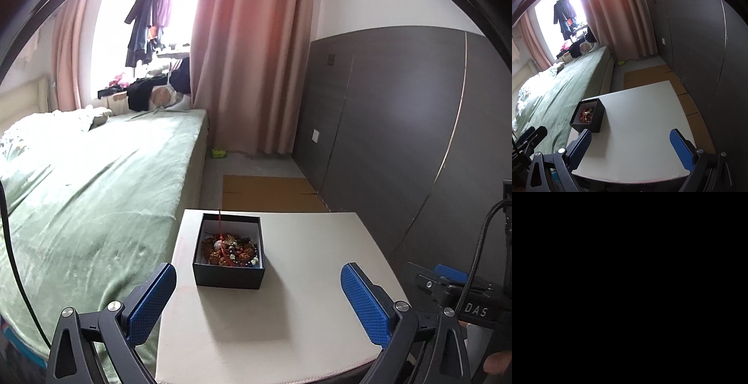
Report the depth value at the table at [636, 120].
I'd say 0.306 meters.
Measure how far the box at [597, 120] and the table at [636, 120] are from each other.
0.133 meters or so.
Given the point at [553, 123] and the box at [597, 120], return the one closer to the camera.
The box at [597, 120] is nearer the lens.
